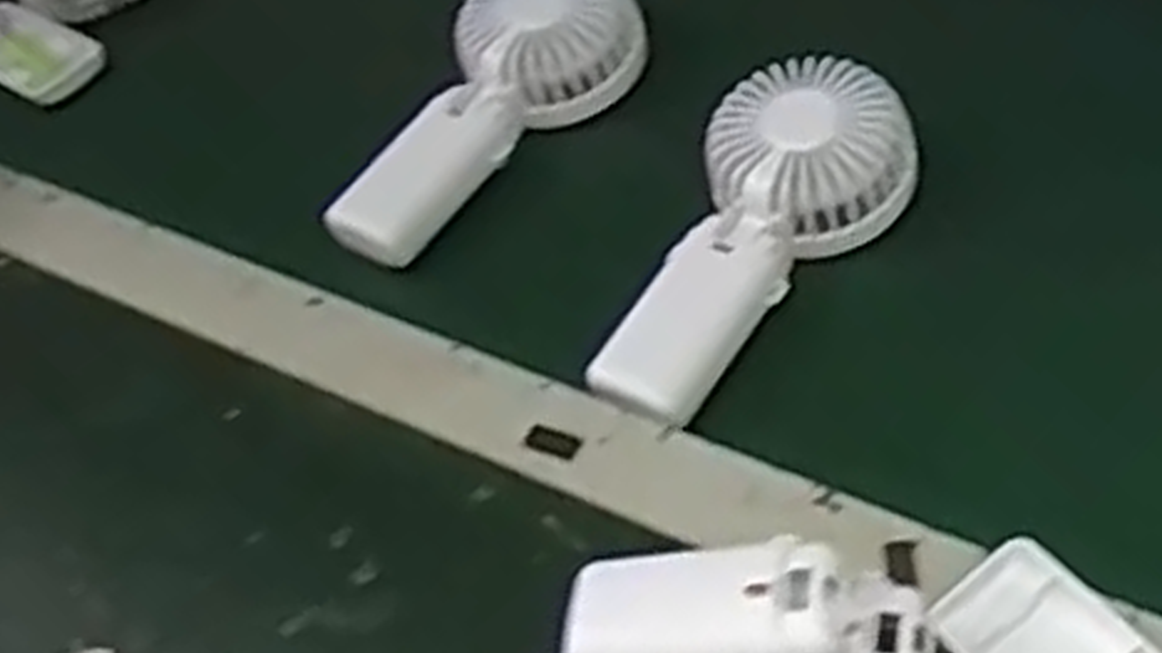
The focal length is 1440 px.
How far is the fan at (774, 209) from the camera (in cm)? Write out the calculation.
Opposite edges: (858, 62), (677, 428)
Actual size ≈ 16.9 cm
Apparent size = √((858 - 677)² + (428 - 62)²) = 408 px
Depth = focal length · actual size / apparent size = 1440 · 16.9 / 408 = 59.6 cm
